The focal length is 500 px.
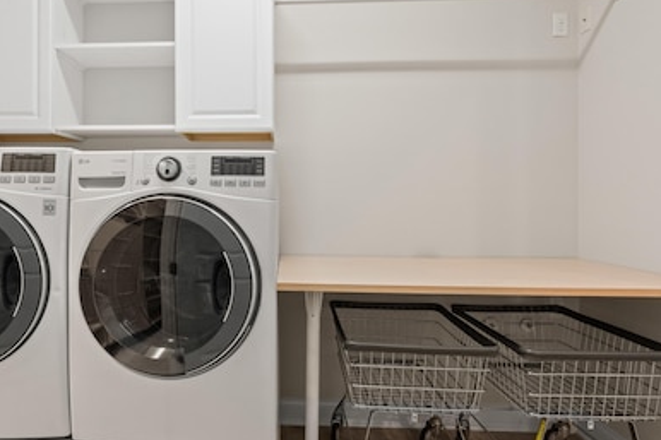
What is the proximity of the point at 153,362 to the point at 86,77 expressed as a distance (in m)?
1.62

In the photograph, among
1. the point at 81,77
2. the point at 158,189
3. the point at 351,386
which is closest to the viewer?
the point at 158,189

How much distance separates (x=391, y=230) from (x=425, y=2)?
112cm

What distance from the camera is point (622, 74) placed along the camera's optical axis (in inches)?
87.2

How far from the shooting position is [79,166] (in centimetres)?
149

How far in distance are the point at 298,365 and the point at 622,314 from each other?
145 centimetres

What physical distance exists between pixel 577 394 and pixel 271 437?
1.09 m

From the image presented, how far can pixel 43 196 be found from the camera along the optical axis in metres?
1.46

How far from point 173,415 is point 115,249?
55cm

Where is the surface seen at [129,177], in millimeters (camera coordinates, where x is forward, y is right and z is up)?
(1487, -635, 135)

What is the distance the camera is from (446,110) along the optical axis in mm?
2484

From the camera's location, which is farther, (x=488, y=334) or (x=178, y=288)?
(x=488, y=334)

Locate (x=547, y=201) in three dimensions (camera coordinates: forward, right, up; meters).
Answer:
(2.54, 1.03, 0.09)

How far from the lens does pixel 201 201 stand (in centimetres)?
150

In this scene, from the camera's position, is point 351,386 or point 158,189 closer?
point 158,189

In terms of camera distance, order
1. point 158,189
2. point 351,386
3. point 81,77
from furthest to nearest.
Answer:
point 81,77
point 351,386
point 158,189

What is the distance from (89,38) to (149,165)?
4.30 ft

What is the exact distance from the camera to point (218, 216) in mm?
1500

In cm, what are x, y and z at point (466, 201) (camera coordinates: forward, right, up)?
(251, 65, 9)

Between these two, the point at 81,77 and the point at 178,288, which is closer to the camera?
the point at 178,288

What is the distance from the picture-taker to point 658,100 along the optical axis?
2.02 m

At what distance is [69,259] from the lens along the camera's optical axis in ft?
4.86

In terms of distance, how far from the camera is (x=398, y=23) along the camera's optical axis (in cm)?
245
